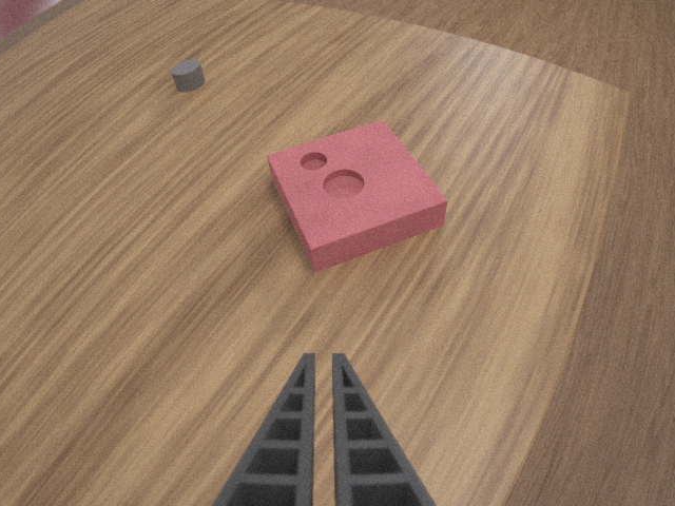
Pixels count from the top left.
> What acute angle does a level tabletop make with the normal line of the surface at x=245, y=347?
about 90°
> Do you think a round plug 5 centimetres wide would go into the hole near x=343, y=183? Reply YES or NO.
NO
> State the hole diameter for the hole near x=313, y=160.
about 2 centimetres
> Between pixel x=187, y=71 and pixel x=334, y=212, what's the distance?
about 25 centimetres
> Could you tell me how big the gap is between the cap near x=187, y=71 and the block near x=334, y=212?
about 17 centimetres
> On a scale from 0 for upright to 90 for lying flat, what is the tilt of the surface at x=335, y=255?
about 0°
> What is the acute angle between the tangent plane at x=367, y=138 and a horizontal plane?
about 0°
